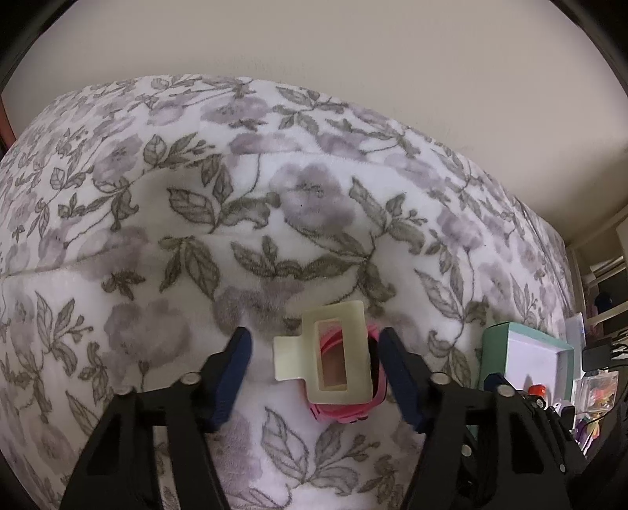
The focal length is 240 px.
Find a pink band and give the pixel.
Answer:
(345, 412)

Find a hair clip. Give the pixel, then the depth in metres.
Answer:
(334, 353), 0.122 metres

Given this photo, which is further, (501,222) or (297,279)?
(501,222)

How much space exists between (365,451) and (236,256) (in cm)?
16.0

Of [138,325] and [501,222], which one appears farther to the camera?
[501,222]

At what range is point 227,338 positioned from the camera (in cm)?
13.7

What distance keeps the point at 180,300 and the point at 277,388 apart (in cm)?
8.3

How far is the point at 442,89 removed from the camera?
0.220 m

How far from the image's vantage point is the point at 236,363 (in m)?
0.088

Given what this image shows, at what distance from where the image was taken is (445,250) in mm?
199

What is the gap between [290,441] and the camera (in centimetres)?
12.1

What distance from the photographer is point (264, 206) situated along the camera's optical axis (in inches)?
6.82

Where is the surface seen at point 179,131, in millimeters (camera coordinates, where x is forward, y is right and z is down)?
(189, -136, -141)

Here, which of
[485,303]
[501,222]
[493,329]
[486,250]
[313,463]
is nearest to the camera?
[313,463]

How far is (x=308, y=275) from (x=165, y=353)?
108 mm

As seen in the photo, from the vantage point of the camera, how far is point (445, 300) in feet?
0.594

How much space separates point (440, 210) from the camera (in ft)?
0.712

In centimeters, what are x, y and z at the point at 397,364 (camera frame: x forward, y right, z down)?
(9.1, 3.5, 3.9)

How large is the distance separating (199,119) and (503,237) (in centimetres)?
38.3
